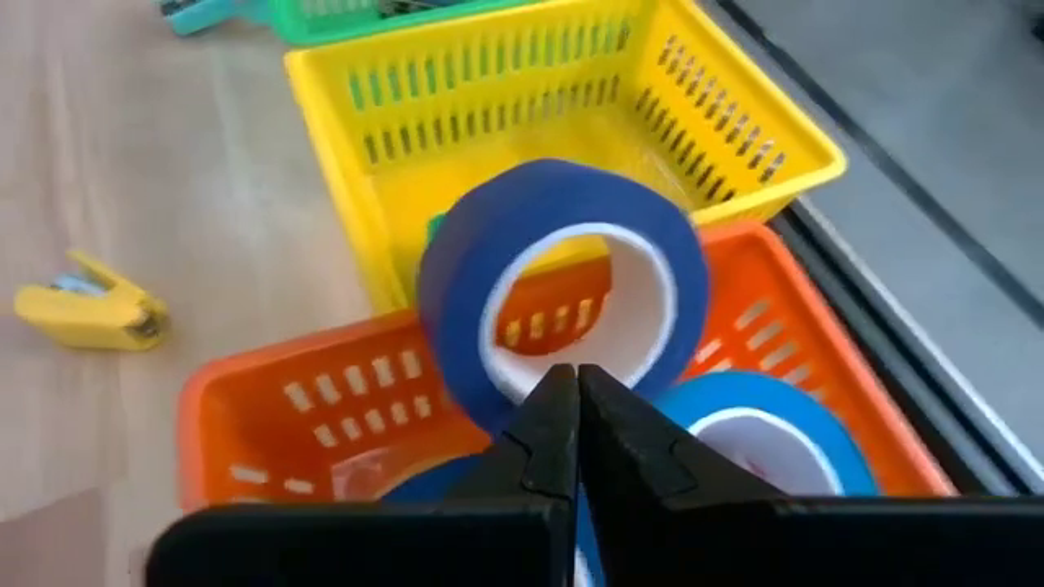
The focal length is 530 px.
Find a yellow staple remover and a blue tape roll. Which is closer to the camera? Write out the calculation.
Yellow staple remover: pixel (90, 307), depth ≈ 16.6 cm
Blue tape roll: pixel (561, 279), depth ≈ 13.8 cm
Compare the depths: 13.8 < 16.6
Closer: blue tape roll
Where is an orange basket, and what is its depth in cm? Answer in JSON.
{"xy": [268, 414], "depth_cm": 12.6}
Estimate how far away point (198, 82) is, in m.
0.25
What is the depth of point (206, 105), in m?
0.24
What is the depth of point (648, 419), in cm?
7.9
